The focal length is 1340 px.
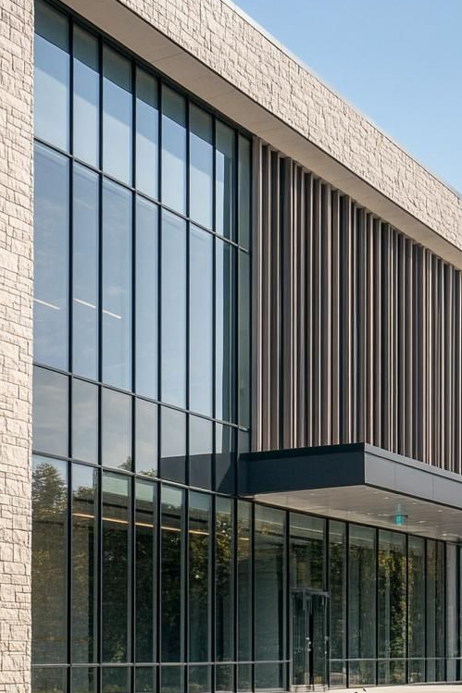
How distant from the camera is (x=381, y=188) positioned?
31.4 metres

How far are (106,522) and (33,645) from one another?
2.80 metres

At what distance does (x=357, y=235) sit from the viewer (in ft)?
106

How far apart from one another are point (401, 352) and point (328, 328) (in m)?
4.17

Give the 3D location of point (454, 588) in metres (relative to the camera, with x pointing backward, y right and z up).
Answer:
(-37.60, 6.30, -6.85)

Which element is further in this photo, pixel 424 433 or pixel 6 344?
pixel 424 433

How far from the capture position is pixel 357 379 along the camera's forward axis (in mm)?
31272

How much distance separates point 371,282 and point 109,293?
10.7 meters

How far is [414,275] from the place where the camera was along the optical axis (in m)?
34.8

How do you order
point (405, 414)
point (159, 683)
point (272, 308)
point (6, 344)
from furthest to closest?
point (405, 414) → point (272, 308) → point (159, 683) → point (6, 344)

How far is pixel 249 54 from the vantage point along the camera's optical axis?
26.6 m

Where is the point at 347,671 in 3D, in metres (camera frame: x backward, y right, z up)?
(-30.66, 2.68, -7.47)

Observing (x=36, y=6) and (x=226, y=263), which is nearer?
(x=36, y=6)

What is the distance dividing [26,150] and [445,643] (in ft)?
71.0

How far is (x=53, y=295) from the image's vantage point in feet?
71.6

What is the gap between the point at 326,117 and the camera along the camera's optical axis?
96.1 ft

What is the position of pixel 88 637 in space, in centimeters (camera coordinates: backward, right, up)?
(-2162, -230, -468)

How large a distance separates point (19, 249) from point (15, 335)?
1.31m

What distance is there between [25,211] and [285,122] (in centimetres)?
895

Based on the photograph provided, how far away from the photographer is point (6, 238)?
19.6 meters

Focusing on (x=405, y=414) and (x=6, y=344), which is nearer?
(x=6, y=344)

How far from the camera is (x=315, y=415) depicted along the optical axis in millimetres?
29370

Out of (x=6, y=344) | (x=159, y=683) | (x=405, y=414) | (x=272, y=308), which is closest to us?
(x=6, y=344)
